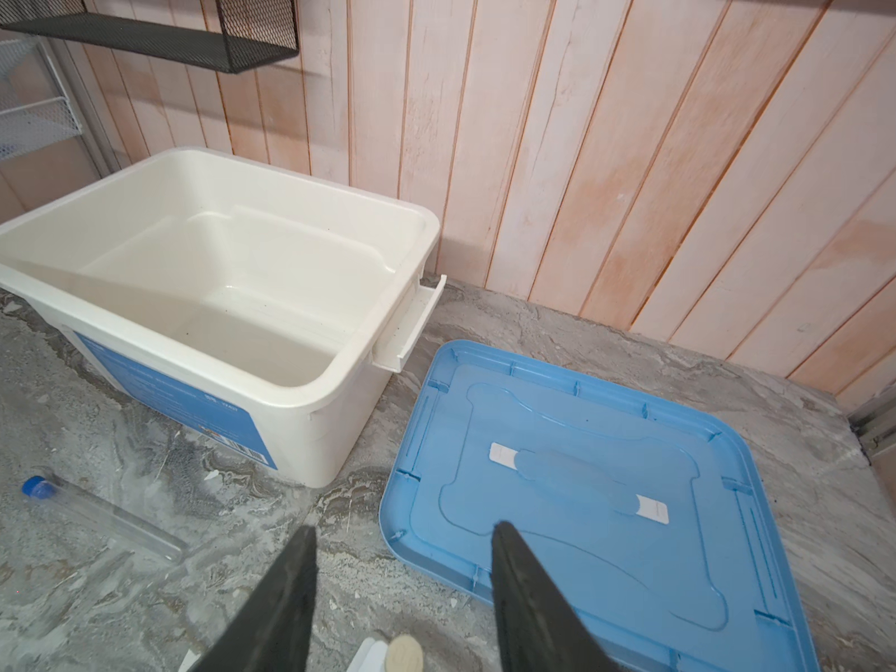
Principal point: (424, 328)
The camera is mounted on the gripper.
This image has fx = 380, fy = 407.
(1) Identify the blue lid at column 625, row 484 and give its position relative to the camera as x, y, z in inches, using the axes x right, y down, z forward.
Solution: 8.5, 5.6, 14.3
